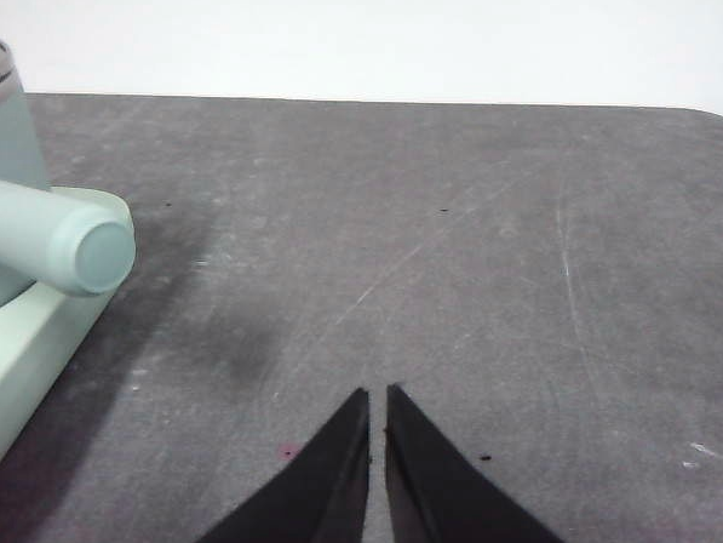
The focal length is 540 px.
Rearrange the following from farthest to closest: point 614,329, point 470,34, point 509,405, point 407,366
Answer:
point 470,34 → point 614,329 → point 407,366 → point 509,405

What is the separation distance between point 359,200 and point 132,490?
0.29m

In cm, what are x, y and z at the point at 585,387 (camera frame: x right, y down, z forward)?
(11.8, 6.1, 28.7)

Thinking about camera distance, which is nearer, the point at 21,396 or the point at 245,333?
the point at 21,396

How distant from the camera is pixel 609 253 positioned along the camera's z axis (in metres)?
0.40

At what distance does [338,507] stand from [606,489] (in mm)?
201

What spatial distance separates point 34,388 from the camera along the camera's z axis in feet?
0.77

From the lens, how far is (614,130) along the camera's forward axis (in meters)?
0.62

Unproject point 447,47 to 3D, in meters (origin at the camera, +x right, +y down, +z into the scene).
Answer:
(0.102, -0.266, 0.650)

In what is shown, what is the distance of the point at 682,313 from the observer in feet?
1.11

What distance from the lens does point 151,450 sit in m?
0.25

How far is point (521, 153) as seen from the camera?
0.55m

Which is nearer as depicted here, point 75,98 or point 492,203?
point 492,203

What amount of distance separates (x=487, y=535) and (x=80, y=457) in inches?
9.14

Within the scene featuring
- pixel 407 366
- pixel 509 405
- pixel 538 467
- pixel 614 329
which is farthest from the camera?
pixel 614 329

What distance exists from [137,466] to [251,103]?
51.5cm

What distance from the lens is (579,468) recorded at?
245 mm

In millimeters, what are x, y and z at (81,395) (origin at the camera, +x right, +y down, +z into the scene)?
(-139, 62, 276)

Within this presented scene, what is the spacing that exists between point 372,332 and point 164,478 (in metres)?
0.13

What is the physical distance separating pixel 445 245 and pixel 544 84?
0.37 meters

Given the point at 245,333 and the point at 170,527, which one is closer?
the point at 170,527

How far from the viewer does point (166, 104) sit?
65.7 centimetres

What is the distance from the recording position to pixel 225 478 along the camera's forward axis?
0.24 metres
